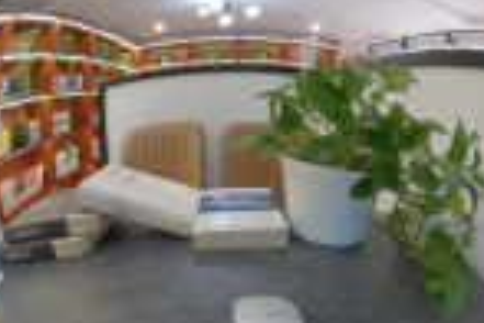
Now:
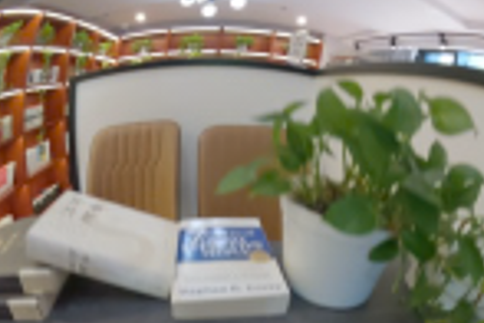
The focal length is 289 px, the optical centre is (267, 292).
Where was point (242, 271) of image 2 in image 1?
[251, 216]
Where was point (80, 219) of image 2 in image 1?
[121, 180]
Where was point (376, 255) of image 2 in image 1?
[355, 192]
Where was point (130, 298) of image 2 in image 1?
[159, 239]
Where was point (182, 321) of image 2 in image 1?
[201, 251]
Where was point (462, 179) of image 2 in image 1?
[419, 126]
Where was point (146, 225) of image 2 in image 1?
[175, 188]
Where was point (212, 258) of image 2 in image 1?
[227, 209]
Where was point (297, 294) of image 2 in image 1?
[298, 236]
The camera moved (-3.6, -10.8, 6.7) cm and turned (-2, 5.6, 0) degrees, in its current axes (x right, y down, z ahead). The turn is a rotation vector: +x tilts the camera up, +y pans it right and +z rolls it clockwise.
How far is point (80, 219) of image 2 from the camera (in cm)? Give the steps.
In image 1: (121, 180)
Lens distortion: too large to triangulate
Estimated depth ≈ 32.4 cm
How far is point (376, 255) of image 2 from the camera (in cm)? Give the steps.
In image 1: (355, 192)
Lens distortion: too large to triangulate
Estimated depth ≈ 30.6 cm
